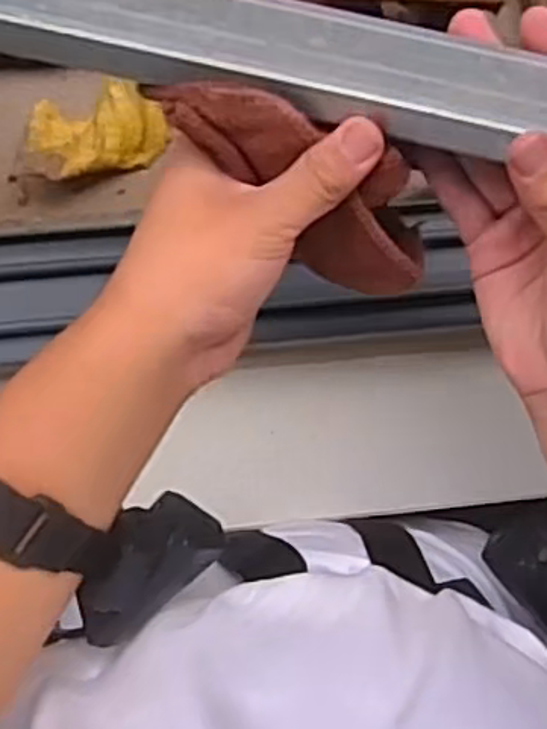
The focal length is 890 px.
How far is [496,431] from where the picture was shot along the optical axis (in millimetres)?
554

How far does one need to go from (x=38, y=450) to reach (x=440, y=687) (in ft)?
0.566

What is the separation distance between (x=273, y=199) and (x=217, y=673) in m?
0.181

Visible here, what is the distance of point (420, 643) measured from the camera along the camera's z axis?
0.347 meters

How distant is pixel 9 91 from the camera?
591 millimetres

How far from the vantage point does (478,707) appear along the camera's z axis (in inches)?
12.15

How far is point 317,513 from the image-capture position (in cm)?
56.5

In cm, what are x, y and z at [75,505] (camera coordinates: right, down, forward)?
(-7.4, 5.5, 35.0)

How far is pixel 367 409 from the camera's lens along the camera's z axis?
0.567 m

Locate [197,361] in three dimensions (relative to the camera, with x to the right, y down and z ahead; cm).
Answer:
(-2.9, 0.0, 36.5)

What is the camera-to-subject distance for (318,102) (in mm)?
351

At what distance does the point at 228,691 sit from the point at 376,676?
0.181 ft

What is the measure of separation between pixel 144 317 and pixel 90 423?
0.146 feet

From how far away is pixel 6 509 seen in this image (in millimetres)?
341

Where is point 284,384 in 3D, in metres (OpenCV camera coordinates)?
(0.008, 0.014, 0.567)

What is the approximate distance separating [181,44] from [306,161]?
6.1 cm

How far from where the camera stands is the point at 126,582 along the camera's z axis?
0.368 metres

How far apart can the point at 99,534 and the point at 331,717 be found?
0.119 m
